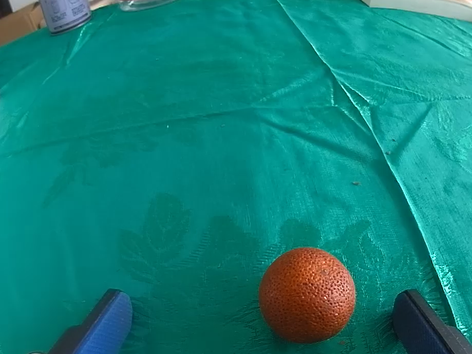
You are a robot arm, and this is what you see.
Could you tell me the width of the orange at [307, 296] (centimeters)? Return JSON. -> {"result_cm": 3.0}
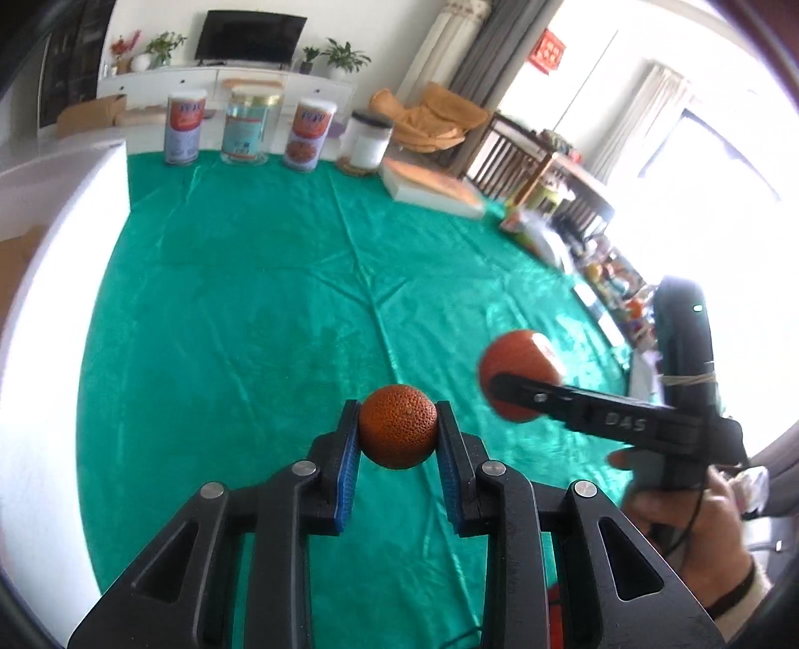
Could you tell me the width of the dark orange at [398, 420] (centimeters)? Return JSON. -> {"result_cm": 2.8}
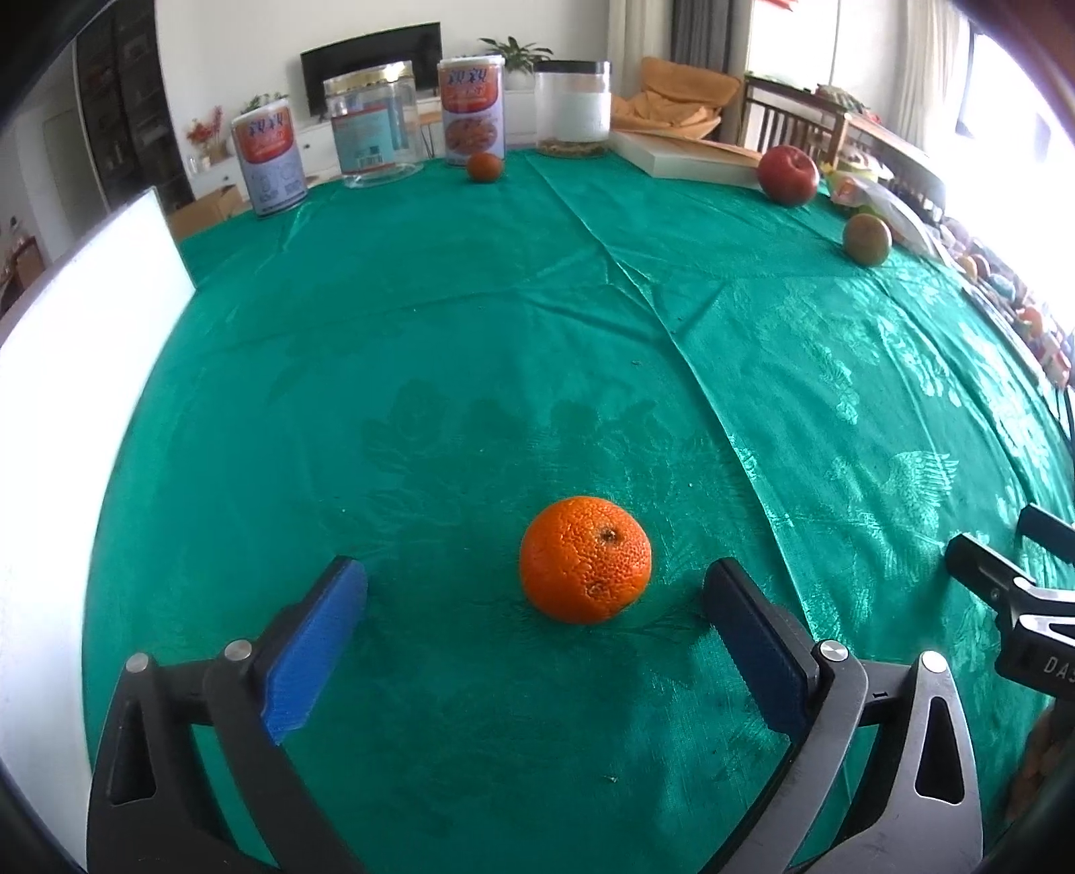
Could you tell me the width of the small orange at [584, 557] (centimeters)? Return JSON. -> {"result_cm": 3.2}
